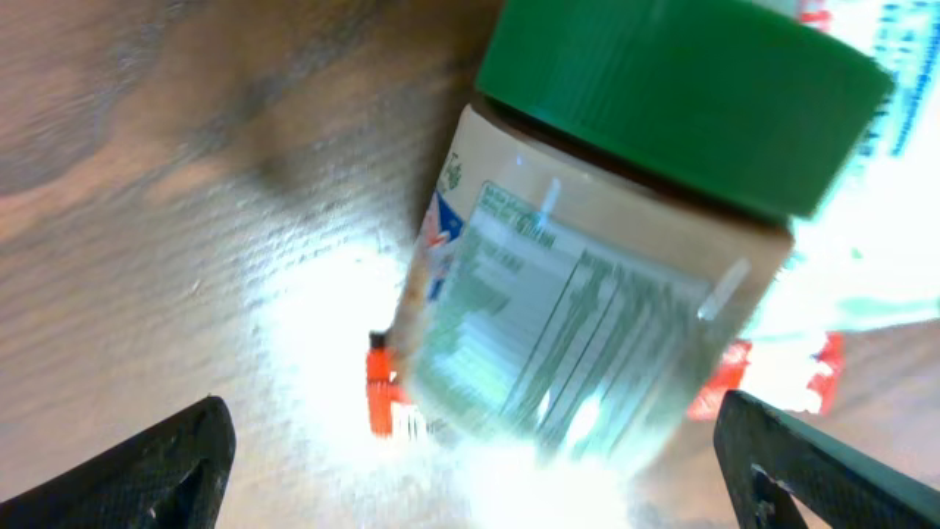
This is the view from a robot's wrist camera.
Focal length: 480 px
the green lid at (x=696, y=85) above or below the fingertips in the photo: Above.
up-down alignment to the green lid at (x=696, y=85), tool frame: 66 millimeters up.
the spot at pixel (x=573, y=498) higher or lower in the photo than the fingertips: Lower.
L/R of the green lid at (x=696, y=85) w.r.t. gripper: Right.
